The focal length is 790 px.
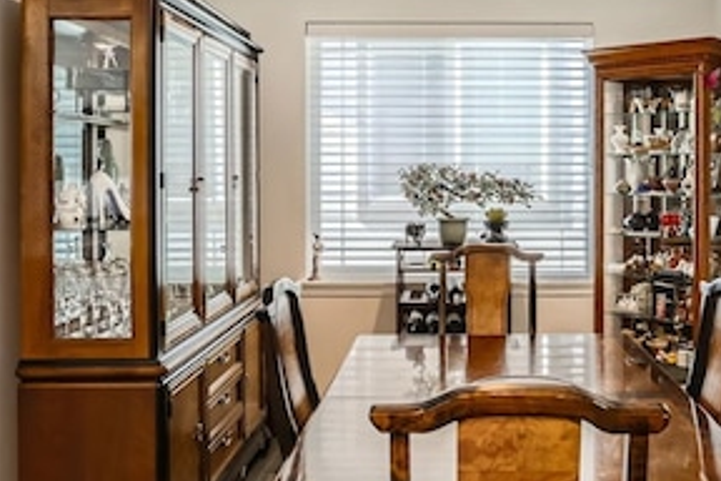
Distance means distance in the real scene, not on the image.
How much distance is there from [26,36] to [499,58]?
2567 mm

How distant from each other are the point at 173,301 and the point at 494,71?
2.34m

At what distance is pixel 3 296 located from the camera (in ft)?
9.39

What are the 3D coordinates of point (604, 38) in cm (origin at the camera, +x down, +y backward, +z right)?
(-114, -427, 138)

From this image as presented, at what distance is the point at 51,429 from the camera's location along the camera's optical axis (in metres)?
2.81

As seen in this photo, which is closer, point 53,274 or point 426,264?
point 53,274

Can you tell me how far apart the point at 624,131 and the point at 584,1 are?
31.4 inches

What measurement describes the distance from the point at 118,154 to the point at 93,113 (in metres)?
0.16

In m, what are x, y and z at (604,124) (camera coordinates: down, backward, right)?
(-0.62, -4.09, 1.31)

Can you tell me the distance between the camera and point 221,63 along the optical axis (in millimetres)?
3587

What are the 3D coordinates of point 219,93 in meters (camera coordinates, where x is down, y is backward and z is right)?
(-0.65, -3.57, -0.60)

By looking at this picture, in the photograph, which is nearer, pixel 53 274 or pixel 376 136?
pixel 53 274

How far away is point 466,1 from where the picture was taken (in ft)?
14.2

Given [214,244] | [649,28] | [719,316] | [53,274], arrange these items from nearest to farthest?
[719,316] < [53,274] < [214,244] < [649,28]

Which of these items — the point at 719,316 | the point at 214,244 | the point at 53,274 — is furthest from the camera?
the point at 214,244

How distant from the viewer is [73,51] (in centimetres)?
275

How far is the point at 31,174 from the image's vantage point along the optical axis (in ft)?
8.96

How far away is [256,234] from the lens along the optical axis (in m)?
4.30

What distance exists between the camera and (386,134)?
4.53 m

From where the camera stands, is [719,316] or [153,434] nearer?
[719,316]

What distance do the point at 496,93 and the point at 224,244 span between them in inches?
69.9

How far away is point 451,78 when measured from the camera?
4.46 m

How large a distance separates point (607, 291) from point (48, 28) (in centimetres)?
290
